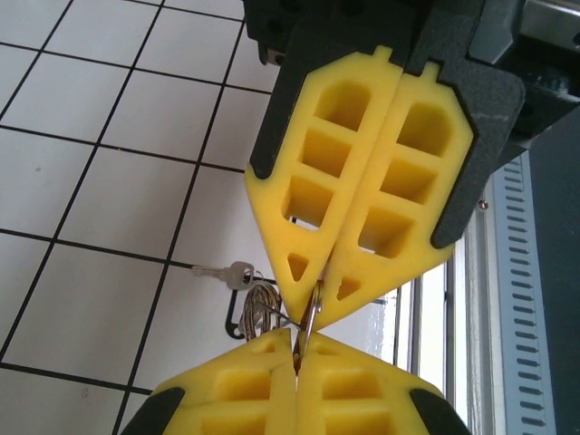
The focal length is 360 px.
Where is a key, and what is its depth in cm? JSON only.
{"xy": [232, 275], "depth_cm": 30.3}
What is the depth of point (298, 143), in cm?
8.1
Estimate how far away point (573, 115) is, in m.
0.402
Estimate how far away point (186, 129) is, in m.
0.358
